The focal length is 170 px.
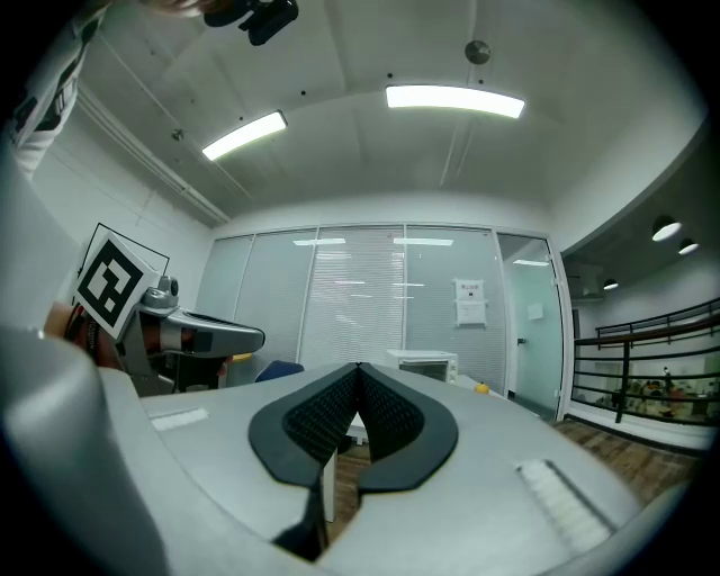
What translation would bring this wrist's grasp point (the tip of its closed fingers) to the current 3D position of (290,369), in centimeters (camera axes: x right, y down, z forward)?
(-55.4, 66.1, 109.9)

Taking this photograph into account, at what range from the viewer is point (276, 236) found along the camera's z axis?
217.5 centimetres

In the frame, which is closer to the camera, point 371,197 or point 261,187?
point 371,197

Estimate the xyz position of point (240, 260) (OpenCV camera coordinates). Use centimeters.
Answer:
(-178.5, -30.0, 218.1)

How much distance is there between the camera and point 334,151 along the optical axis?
2097 millimetres

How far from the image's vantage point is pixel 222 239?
2426 millimetres

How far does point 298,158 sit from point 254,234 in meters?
1.372

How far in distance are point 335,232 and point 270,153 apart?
1797mm

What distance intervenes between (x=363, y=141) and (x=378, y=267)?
1.779m

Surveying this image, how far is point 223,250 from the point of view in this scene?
7.660 ft

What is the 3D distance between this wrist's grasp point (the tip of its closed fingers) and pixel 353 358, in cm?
161.4

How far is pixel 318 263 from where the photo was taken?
6.309ft

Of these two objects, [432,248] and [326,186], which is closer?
[432,248]

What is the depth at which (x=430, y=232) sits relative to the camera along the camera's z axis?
1.805 m

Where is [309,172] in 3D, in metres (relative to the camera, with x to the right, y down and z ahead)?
(-0.836, -1.777, 2.438)

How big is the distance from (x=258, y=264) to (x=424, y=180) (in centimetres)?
253.6

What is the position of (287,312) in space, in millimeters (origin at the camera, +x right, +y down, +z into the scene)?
(-831, 357, 1805)

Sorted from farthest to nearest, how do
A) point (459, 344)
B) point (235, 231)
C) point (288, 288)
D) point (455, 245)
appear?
1. point (235, 231)
2. point (288, 288)
3. point (455, 245)
4. point (459, 344)

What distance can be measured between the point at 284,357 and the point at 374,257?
1484mm

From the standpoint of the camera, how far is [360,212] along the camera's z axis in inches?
80.13

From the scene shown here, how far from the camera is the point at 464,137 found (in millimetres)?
1495

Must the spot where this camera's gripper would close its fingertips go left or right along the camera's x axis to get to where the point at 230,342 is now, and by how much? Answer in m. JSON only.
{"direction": "left", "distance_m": 0.120}

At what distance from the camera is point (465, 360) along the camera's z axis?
137.0 centimetres

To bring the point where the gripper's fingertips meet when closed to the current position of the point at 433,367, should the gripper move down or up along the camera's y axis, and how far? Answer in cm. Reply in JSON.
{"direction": "down", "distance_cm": 55.1}

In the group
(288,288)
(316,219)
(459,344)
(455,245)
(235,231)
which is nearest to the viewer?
(459,344)

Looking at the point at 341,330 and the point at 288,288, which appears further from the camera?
the point at 288,288

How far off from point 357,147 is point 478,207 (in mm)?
1828
